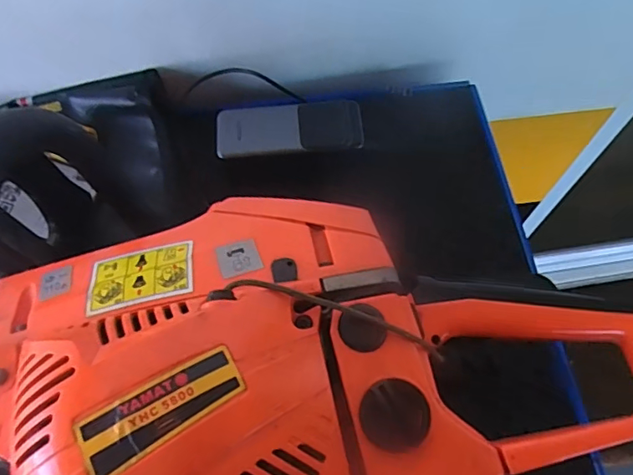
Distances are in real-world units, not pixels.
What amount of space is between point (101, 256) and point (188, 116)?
0.221 metres

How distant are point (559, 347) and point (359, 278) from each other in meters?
0.214

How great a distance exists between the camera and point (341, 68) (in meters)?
0.530

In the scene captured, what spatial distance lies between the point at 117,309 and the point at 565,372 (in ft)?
1.112

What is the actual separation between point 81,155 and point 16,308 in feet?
0.351

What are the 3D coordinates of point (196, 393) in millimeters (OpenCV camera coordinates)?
(-52, 68, 219)

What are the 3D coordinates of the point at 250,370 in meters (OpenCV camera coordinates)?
(-0.030, 0.060, 0.229)

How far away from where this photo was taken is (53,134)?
0.293m

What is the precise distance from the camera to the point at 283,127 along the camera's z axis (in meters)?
0.449

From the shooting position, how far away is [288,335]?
25.0 centimetres

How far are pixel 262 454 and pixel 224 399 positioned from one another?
0.029 meters

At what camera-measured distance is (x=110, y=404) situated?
0.215 m

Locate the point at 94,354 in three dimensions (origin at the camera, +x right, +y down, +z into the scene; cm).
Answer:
(-10.0, 5.3, 22.7)

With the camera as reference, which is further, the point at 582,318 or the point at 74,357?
the point at 582,318

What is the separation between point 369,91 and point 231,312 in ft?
1.134

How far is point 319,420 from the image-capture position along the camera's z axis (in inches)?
9.36

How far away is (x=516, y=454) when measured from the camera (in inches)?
10.51

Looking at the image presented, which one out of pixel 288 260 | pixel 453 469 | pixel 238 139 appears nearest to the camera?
pixel 453 469

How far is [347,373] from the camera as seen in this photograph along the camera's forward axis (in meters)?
0.262

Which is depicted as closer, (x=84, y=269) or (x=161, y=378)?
(x=161, y=378)

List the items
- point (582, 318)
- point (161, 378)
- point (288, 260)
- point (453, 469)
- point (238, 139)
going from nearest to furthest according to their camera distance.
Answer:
point (161, 378)
point (453, 469)
point (288, 260)
point (582, 318)
point (238, 139)

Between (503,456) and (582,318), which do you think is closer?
(503,456)

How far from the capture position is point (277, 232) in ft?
0.989
